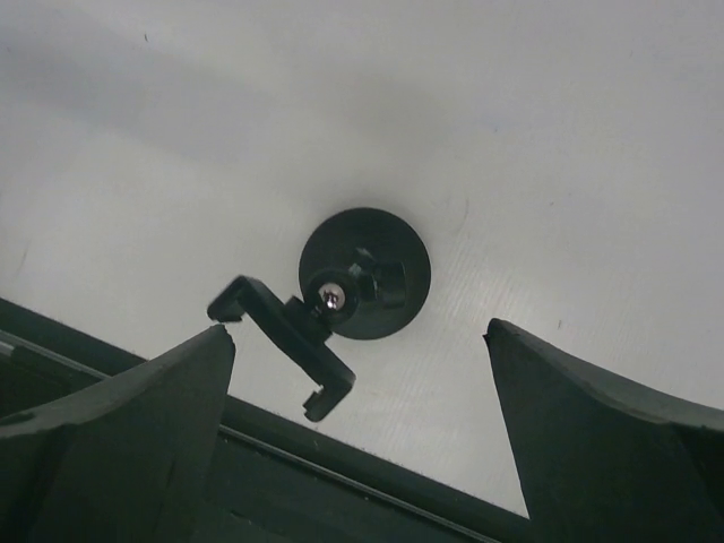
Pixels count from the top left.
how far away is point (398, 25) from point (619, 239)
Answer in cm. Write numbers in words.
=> Twenty-six centimetres
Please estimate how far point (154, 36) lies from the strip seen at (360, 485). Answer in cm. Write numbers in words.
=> Forty-four centimetres
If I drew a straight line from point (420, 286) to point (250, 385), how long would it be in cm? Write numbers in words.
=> Seventeen centimetres
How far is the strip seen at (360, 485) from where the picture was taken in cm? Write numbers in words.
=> Thirty-nine centimetres
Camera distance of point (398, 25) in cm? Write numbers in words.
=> Thirty-seven centimetres
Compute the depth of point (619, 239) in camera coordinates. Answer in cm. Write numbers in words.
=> Thirty-seven centimetres
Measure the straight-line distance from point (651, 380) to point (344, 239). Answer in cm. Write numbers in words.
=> Twenty-eight centimetres
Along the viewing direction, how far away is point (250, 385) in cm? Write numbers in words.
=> Thirty-nine centimetres
